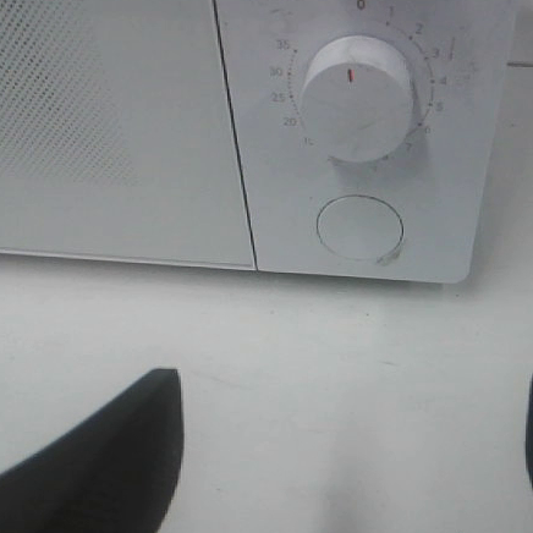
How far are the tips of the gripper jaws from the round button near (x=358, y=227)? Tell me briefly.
The distance separating the round button near (x=358, y=227) from the fingertips is 13.5 cm.
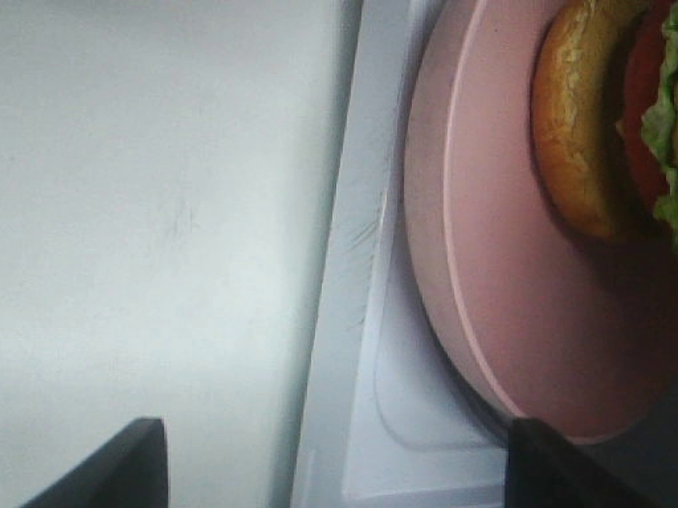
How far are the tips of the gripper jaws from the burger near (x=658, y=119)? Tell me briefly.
The distance separating the burger near (x=658, y=119) from the fingertips is 18.0 cm.
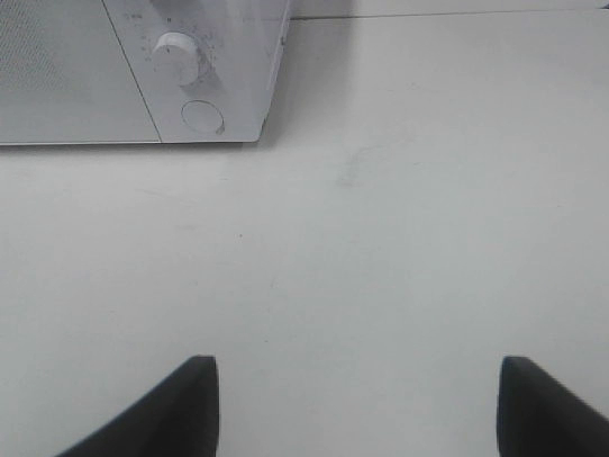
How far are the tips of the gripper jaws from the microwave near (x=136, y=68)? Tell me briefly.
The distance separating the microwave near (x=136, y=68) from the fingertips is 42.9 cm.
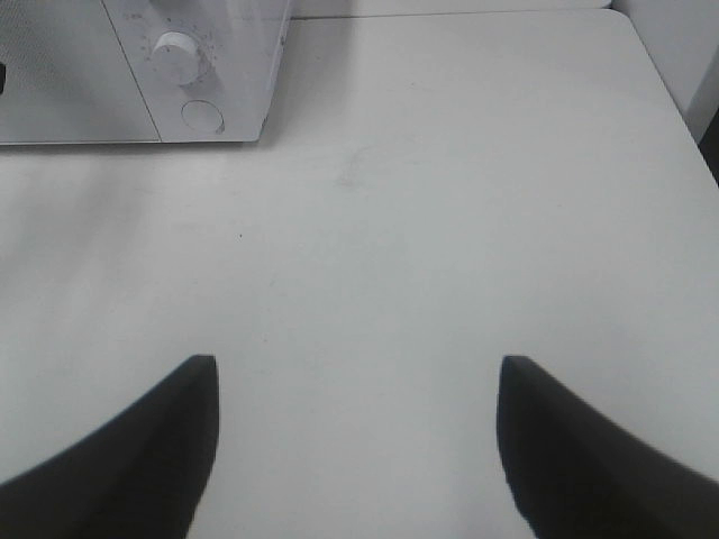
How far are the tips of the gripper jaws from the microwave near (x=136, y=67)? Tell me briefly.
The distance separating the microwave near (x=136, y=67) from the fingertips is 42.9 cm.
